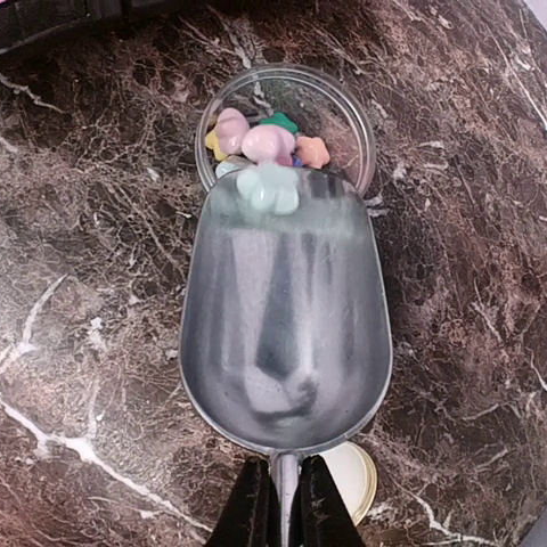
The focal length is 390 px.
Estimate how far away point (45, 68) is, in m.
0.187
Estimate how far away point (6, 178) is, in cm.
18.2
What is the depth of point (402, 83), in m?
0.257
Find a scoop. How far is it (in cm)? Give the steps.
Position in the image: (286, 347)
Opposite edges: (180, 357), (391, 357)
Span in the image = 391 - 180 = 211 px
Actual span ≈ 5.8 cm
Distance = focal length × actual span / span in the image = 390 × 5.8 / 211 = 10.7 cm
